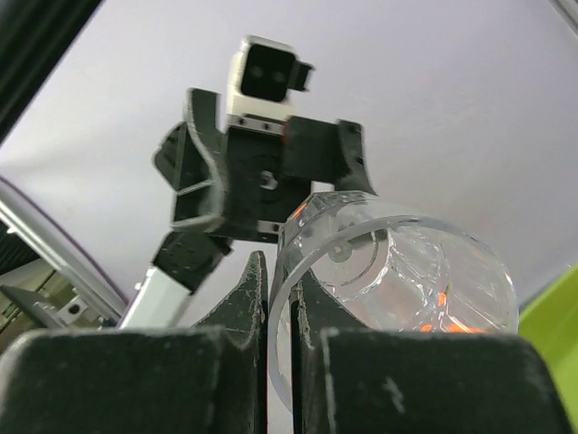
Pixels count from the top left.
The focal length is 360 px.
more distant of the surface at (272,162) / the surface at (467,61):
the surface at (467,61)
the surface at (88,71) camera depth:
0.689 m
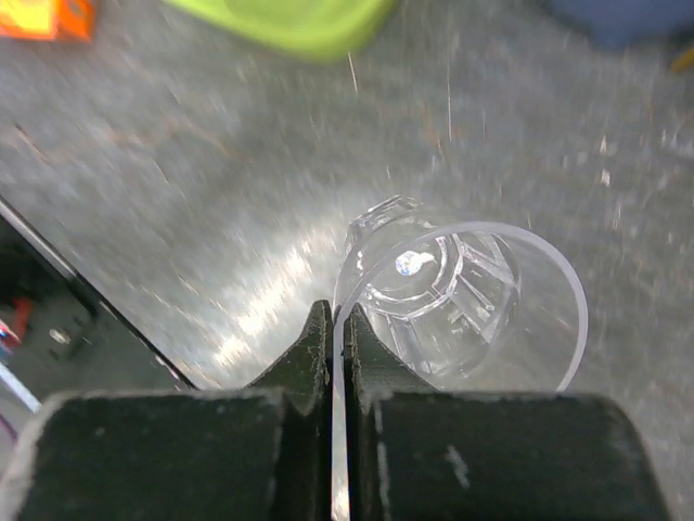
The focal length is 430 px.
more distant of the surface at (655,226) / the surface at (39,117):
the surface at (39,117)
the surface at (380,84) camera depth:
0.358 m
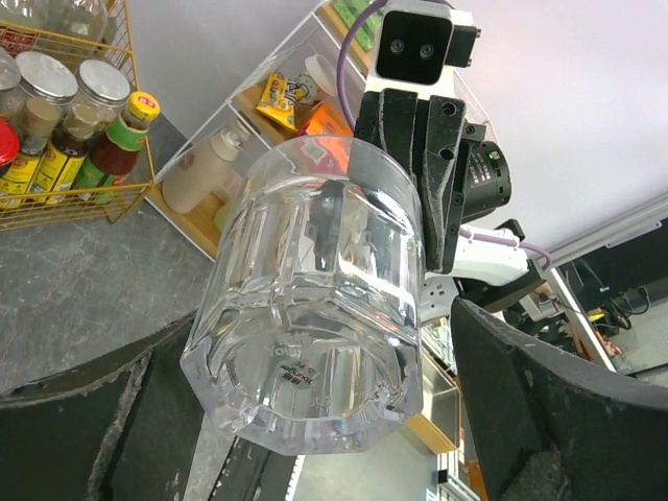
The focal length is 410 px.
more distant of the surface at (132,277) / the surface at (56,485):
the surface at (132,277)
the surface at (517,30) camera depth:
0.651 m
